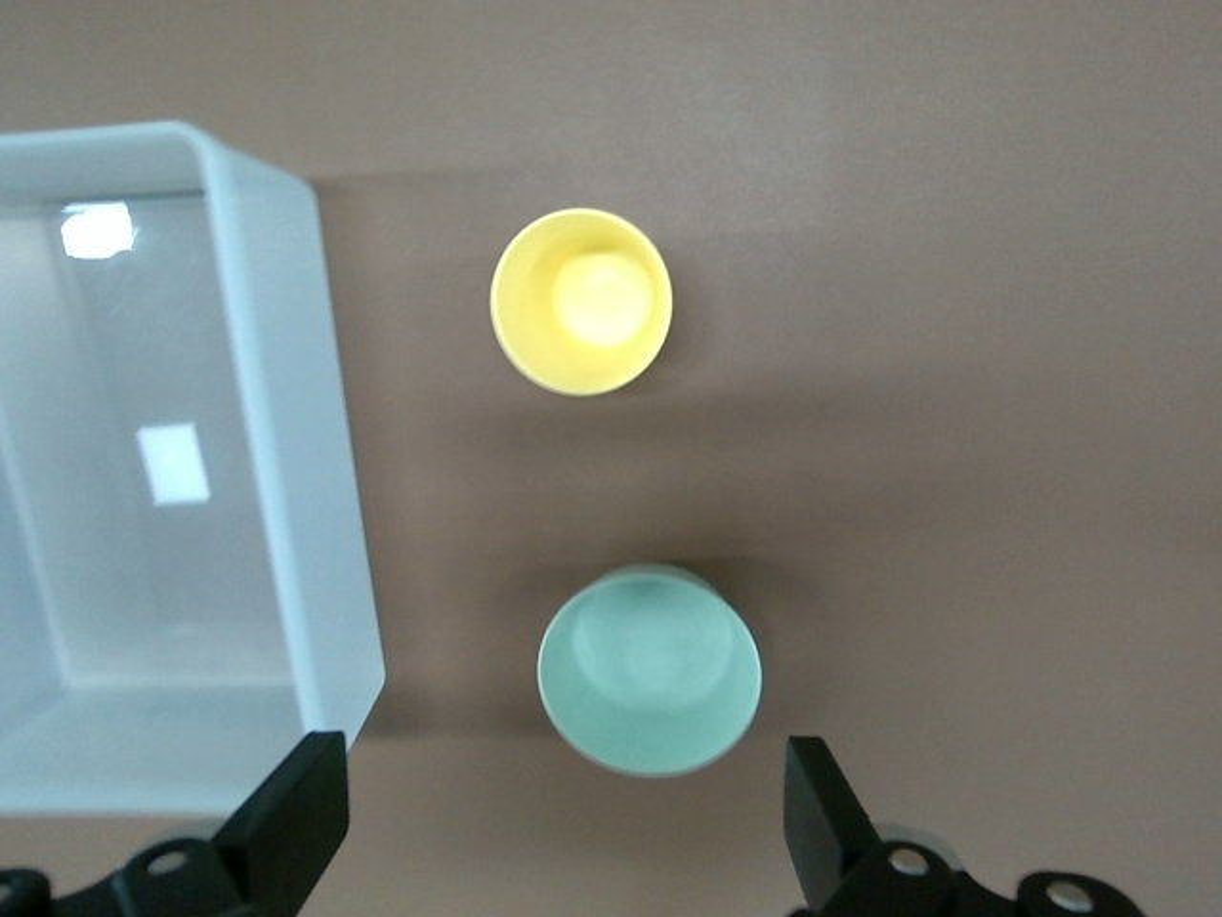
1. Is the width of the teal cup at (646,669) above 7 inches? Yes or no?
no
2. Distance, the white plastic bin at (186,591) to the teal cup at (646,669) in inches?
They're about 11.4 inches apart.
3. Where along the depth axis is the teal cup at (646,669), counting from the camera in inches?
Estimated at 17.6 inches.
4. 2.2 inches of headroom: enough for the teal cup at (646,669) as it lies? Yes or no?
yes
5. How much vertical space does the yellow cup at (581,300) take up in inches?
Its top is 2.8 inches up.
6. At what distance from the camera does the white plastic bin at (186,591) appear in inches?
It's about 18.0 inches away.
